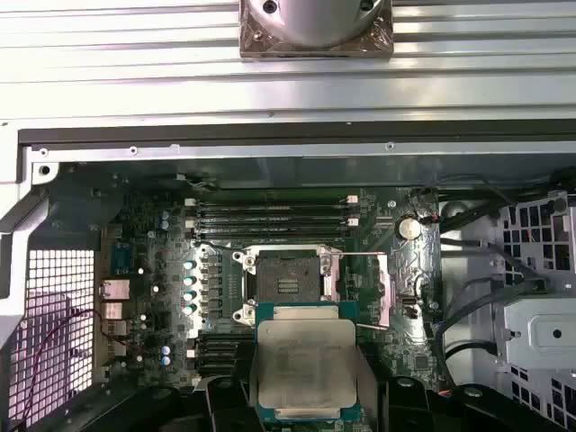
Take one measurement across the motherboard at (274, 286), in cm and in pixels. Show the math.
True size: about 30.2 cm
Endpoints: (102, 284), (440, 289)
Apparent size = sqrt((440 - 102)^2 + (289 - 284)^2) = 338 px
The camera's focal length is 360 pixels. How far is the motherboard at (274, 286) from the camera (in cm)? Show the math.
Distance from the camera = focal length * true size / apparent size = 360 * 30.2 / 338 = 32.2 cm
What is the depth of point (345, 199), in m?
0.326
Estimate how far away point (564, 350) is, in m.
0.244
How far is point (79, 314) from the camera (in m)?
0.277
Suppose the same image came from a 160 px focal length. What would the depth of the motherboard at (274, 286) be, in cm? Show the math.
Distance from the camera = focal length * true size / apparent size = 160 * 30.2 / 338 = 14.3 cm
